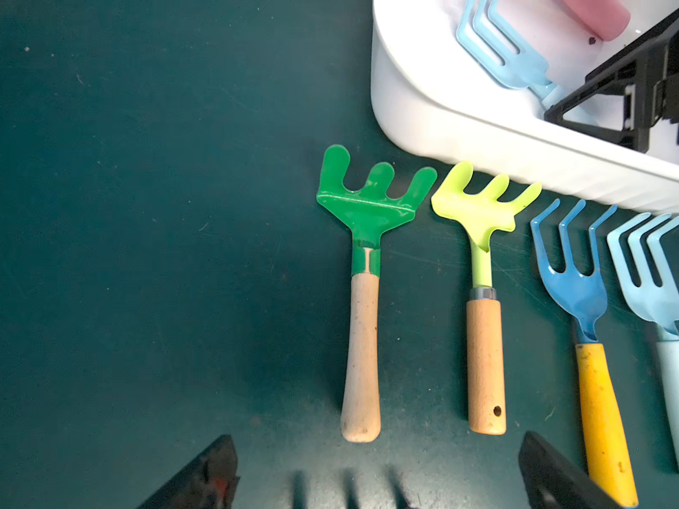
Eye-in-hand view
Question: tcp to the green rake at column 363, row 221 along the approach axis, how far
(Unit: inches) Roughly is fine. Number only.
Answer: 5

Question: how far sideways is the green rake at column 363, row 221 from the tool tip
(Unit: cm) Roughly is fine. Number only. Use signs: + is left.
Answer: 1

